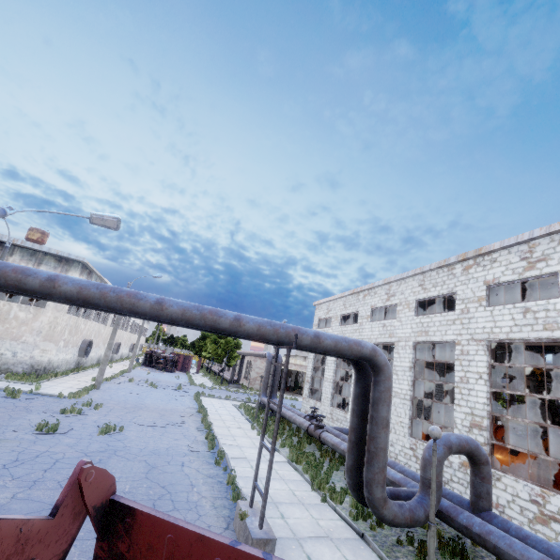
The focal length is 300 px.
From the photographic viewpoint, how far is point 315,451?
1688cm

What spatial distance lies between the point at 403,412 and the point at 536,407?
6.98 metres

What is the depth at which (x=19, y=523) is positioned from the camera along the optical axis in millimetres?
2118

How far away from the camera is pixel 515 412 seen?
29079 mm

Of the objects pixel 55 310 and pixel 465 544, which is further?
pixel 55 310

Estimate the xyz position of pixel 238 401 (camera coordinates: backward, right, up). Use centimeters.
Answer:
(-3089, -431, -1265)

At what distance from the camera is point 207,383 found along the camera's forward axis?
43.1m

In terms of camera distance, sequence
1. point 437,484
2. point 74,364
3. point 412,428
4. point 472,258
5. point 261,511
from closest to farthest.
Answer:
point 261,511 < point 437,484 < point 472,258 < point 412,428 < point 74,364

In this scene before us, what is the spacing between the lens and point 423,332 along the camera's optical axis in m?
17.0

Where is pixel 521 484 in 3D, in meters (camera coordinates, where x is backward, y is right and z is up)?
(-10.73, 8.73, -7.40)

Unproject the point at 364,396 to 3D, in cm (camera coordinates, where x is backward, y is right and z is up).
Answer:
(-920, 259, -360)

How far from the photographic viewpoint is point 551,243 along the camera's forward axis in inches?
467

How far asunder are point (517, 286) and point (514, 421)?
1984 centimetres

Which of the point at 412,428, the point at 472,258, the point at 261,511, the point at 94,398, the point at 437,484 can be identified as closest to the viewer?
the point at 261,511

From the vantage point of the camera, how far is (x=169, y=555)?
2549 mm

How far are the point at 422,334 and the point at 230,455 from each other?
11884 mm

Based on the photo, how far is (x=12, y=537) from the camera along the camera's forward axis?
6.84 feet

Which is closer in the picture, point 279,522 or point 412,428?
point 279,522

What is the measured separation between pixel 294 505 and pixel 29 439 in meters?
10.2

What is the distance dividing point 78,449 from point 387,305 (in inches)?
722

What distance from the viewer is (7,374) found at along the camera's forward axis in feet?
70.5

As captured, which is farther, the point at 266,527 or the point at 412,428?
the point at 412,428

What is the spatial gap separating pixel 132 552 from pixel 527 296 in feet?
79.8
